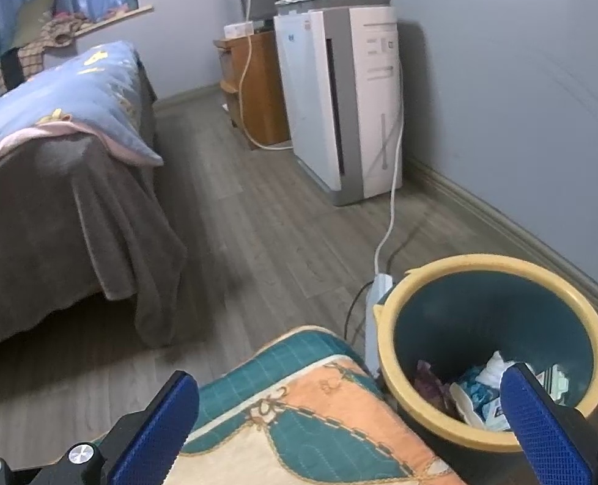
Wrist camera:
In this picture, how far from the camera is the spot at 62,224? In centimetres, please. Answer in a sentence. Measured from the camera, the spot at 62,224 is 61.4 centimetres away.
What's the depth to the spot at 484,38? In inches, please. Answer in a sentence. In this image, the depth of the spot at 484,38 is roughly 26.1 inches.
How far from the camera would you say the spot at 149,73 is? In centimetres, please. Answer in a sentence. The depth of the spot at 149,73 is 267.6 centimetres.
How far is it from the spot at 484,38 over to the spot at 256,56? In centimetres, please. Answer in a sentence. The distance from the spot at 484,38 to the spot at 256,56 is 95.3 centimetres.
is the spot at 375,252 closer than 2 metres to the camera yep
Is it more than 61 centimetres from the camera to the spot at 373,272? yep
